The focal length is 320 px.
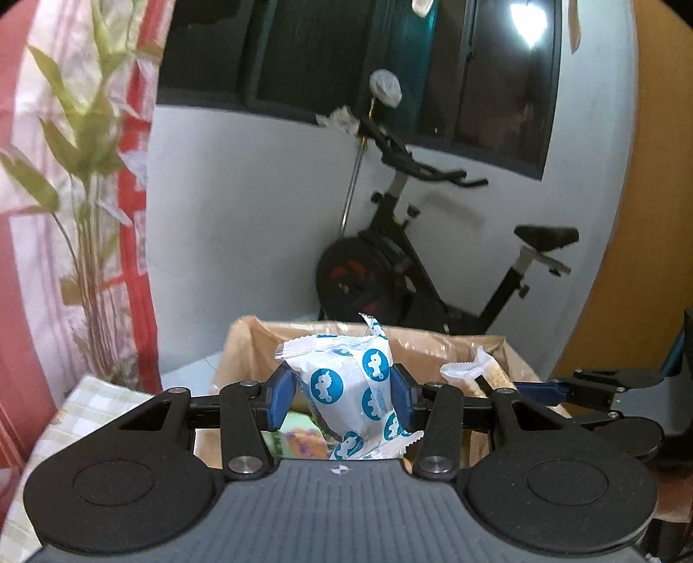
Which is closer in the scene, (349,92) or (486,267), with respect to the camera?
(486,267)

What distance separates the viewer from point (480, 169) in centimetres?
124.0

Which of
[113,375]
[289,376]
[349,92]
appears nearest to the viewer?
[289,376]

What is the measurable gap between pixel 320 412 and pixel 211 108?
1.101 m

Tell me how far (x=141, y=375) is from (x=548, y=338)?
143.4cm

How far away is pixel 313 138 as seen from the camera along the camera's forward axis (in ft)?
4.291

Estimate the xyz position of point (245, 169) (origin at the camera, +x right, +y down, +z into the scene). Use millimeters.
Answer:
(-349, -460, 1108)

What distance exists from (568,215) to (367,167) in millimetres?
1011

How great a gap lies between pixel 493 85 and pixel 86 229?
1.631 metres

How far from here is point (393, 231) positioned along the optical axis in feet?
4.200

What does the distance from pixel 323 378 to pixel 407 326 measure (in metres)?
1.306

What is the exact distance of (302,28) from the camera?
1.149 m

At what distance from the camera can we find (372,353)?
0.491ft

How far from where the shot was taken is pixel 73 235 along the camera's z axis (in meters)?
0.386

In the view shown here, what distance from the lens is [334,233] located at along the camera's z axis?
1644 mm

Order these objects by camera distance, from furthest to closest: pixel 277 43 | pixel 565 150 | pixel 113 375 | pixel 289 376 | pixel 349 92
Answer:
pixel 349 92 → pixel 277 43 → pixel 565 150 → pixel 113 375 → pixel 289 376

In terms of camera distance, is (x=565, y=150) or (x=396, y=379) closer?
(x=396, y=379)

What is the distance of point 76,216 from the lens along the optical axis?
1.267 feet

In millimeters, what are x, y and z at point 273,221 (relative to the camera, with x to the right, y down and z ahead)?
(-274, -298, 1310)

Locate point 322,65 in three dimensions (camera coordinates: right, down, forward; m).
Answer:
(-0.088, -1.127, 1.315)

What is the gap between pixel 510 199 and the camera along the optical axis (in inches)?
46.63

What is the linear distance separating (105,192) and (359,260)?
1072mm

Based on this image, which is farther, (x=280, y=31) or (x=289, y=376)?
(x=280, y=31)
